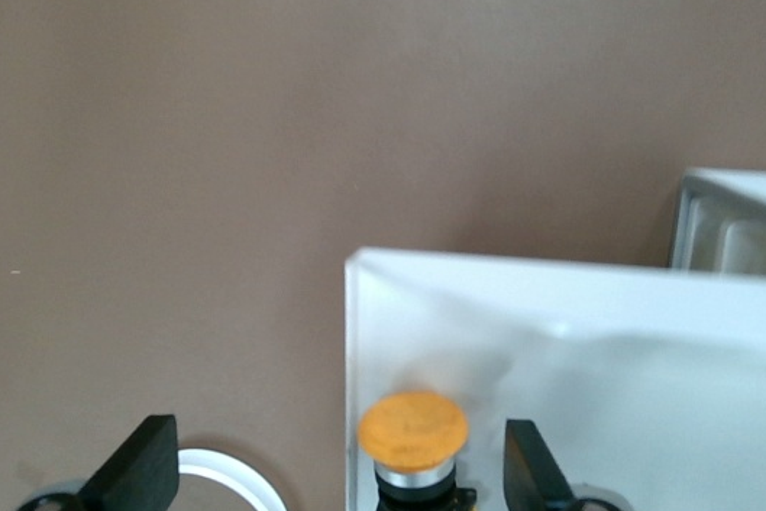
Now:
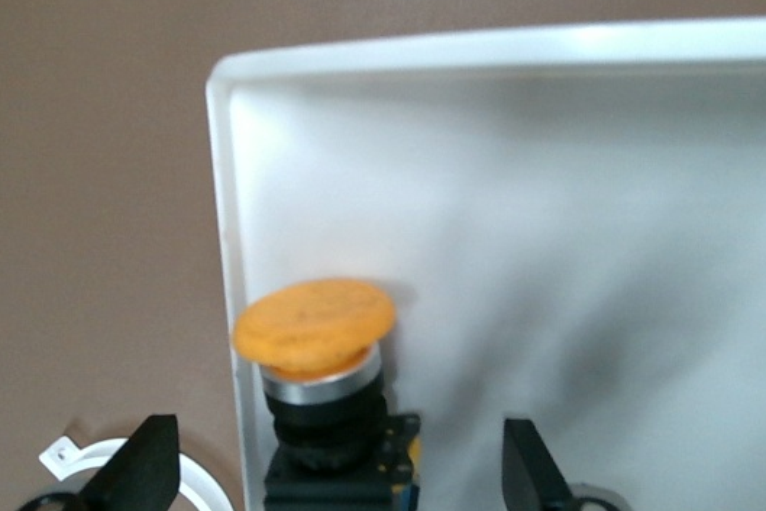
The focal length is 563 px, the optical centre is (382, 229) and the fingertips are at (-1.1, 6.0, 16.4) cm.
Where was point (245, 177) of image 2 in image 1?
[365, 319]
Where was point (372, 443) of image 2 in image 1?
out of view
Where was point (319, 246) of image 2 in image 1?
[413, 362]
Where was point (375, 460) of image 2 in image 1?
out of view
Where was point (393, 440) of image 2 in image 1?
[458, 508]
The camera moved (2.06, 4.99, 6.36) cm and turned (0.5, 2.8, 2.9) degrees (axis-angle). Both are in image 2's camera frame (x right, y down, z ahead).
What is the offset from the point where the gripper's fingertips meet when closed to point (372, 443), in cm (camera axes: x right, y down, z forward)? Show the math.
In image 1: out of view, so can't triangulate
Depth ≈ 14.5 cm
Right of the camera = (x − centre x) × depth / focal length = (372 − 382) × 14.5 / 563 = -0.3 cm
Down from the camera = (y − centre y) × depth / focal length = (443 − 229) × 14.5 / 563 = 5.5 cm
From the fingertips = (right, down, depth) − fingertips = (-0.3, 5.5, 14.5) − (-1.1, 6.0, 16.4) = (0.8, -0.5, -1.9) cm
If I closed now, would that point be between the fingertips? yes
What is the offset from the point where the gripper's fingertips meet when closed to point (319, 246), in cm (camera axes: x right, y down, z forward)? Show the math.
In image 1: (413, 362)
Lens distortion: small
Without the rotation = (413, 362) rotated by (-0.5, -2.8, -2.9) degrees = (392, 366)
Shift in y = 366 − 246 = 120 px
Pixels from centre = 366 − 229 = 137 px
Depth = (focal length × move down − pixels from centre × move ahead) / shift = (563 × 4.99 − 137 × 6.36) / 120 = (2809.37 − 871.32) / 120 = 1938.05 / 120 = 16.2 cm
Right of the camera = (x − centre x) × depth / focal length = (319 − 382) × 16.2 / 563 = -1.8 cm
Down from the camera = (y − centre y) × depth / focal length = (246 − 229) × 16.2 / 563 = 0.5 cm
From the fingertips = (right, down, depth) − fingertips = (-1.8, 0.5, 16.2) − (-1.1, 6.0, 16.4) = (-0.7, -5.5, -0.2) cm
If I closed now, would that point be between the fingertips? no
